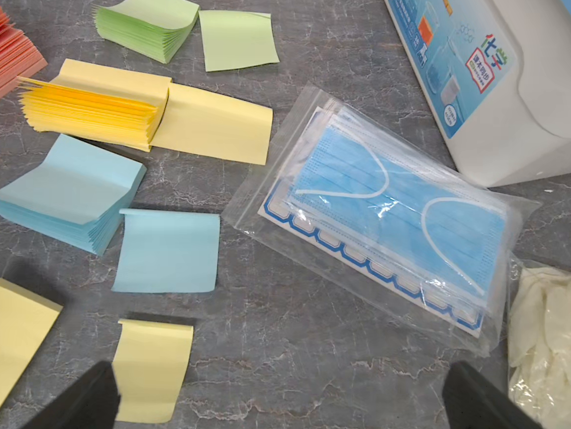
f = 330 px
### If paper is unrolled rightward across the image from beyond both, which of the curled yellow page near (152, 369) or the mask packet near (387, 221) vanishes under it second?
the mask packet

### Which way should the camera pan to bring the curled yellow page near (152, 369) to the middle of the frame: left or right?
left

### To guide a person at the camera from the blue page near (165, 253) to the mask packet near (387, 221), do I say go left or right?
right

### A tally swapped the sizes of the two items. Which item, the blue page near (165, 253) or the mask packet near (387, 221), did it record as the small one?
the mask packet

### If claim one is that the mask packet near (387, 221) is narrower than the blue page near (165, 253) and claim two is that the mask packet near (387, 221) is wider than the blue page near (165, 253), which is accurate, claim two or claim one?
claim two

